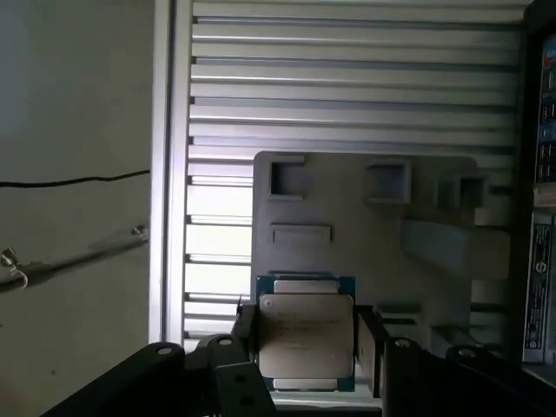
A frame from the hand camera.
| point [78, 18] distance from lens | 116.0 cm. |
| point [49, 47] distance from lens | 116.7 cm. |
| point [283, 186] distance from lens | 33.6 cm. |
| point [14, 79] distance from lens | 117.2 cm. |
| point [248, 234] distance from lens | 34.6 cm. |
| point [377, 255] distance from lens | 33.8 cm. |
